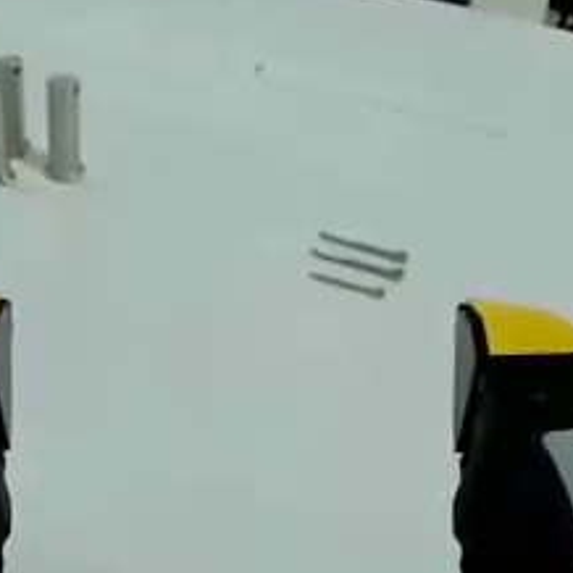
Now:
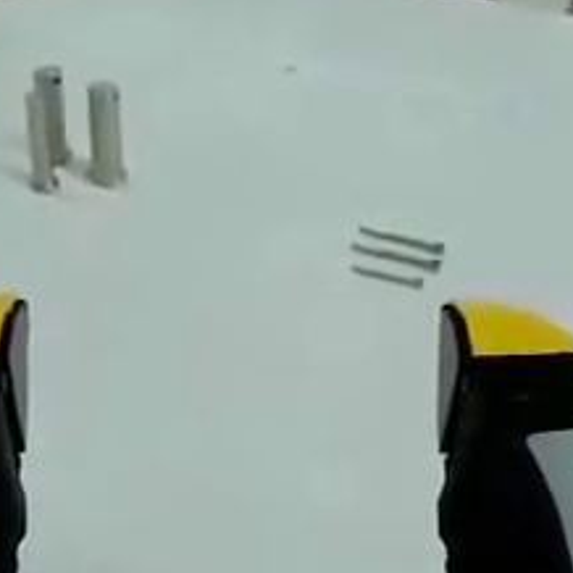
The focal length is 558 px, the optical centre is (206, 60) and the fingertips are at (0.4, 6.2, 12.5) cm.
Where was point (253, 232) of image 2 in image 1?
[214, 234]
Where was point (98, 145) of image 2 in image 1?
[56, 139]
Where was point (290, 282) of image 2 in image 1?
[250, 287]
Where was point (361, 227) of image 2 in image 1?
[322, 233]
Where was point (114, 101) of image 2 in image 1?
[74, 94]
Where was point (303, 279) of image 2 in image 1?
[264, 285]
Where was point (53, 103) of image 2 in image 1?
[12, 95]
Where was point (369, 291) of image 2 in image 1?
[332, 298]
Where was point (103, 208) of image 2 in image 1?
[63, 203]
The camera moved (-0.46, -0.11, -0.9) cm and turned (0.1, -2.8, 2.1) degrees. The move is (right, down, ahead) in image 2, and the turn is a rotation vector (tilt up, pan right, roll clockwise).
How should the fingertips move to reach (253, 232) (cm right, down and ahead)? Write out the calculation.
Match in image 1: (214, 234)
Lens distortion: small
With the camera's turn undone = (214, 234) rotated by (-0.1, 2.8, -2.1) degrees = (248, 235)
Disparity in x = 248 − 253 = -5 px, too small to triangulate
Depth ≈ 30.8 cm
Right of the camera ≈ 2.7 cm
Down from the camera ≈ 9.9 cm
Offset = (right, down, depth) − fingertips = (2.7, 9.9, 30.8) − (0.4, 6.2, 12.5) = (2.3, 3.7, 18.3) cm
Between the fingers? no
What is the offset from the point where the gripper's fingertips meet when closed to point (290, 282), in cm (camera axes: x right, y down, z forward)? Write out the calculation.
Match in image 1: (250, 287)
Lens distortion: too large to triangulate
Depth ≈ 26.9 cm
Right of the camera ≈ 4.3 cm
Down from the camera ≈ 11.4 cm
Offset = (right, down, depth) − fingertips = (4.3, 11.4, 26.9) − (0.4, 6.2, 12.5) = (3.9, 5.2, 14.4) cm
Between the fingers? no
